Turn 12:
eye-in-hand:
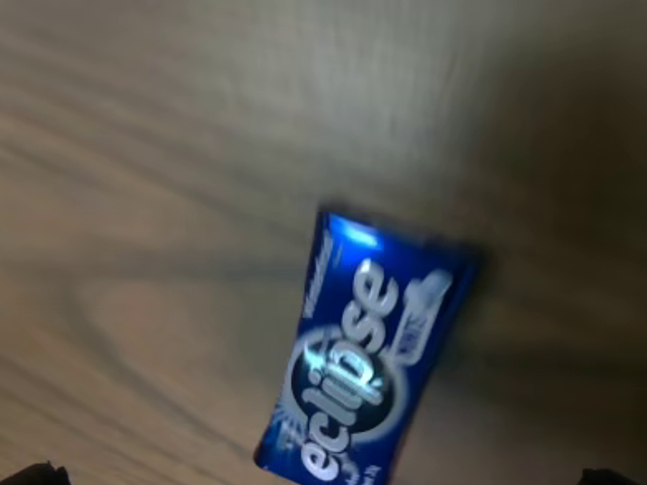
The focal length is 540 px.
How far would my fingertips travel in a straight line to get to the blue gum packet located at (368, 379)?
36 millimetres
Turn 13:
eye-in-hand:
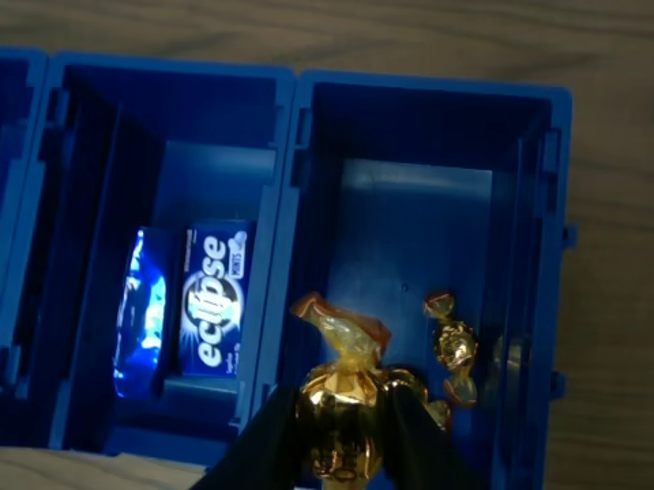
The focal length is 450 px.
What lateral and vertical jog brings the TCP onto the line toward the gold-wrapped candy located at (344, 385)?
2 millimetres to the left, 9 millimetres up
